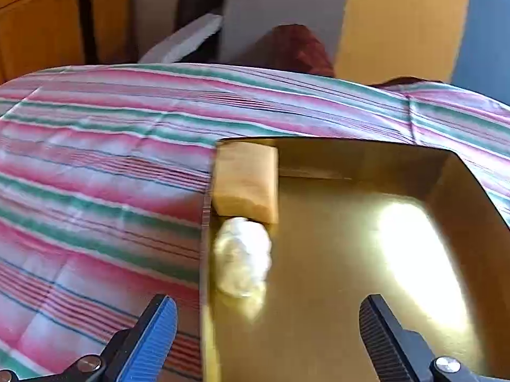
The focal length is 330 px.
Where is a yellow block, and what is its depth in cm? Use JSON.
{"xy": [247, 180], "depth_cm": 28.6}
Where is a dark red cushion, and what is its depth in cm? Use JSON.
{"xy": [296, 48], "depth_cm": 84.9}
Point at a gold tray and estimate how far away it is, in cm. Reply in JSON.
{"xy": [476, 185], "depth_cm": 29.2}
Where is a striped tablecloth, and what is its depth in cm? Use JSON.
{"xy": [52, 180], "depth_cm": 32.6}
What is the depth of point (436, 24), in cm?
78.6
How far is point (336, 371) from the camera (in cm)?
21.5
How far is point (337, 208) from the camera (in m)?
0.330
